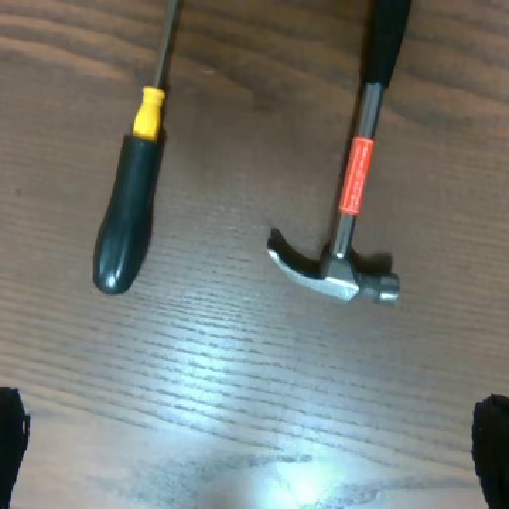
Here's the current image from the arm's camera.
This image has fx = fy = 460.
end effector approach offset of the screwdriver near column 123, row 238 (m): 0.127
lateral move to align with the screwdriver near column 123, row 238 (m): left by 0.059
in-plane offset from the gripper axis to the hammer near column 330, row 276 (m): right by 0.038 and down by 0.033
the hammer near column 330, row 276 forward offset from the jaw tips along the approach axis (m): 0.122
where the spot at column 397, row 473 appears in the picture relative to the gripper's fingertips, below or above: below
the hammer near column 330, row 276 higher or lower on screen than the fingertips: higher
